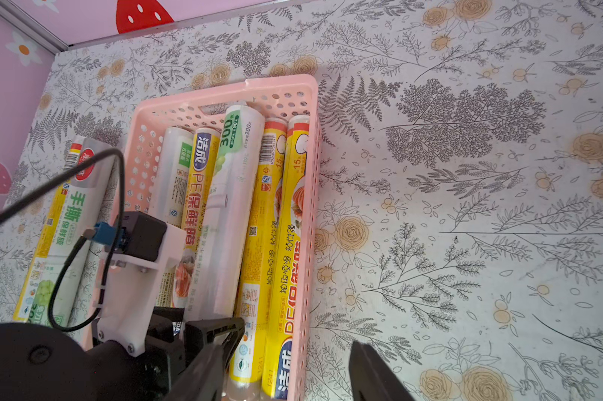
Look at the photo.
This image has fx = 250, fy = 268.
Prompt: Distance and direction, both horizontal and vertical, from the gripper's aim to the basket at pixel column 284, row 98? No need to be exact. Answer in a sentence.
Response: The sideways and vertical offset from the gripper's axis to the basket at pixel column 284, row 98 is 1 millimetre left and 74 millimetres up.

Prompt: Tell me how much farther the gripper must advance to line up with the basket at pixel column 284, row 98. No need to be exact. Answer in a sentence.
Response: Only counting the approach direction, the basket at pixel column 284, row 98 is forward of the fingertip plane by 258 millimetres.

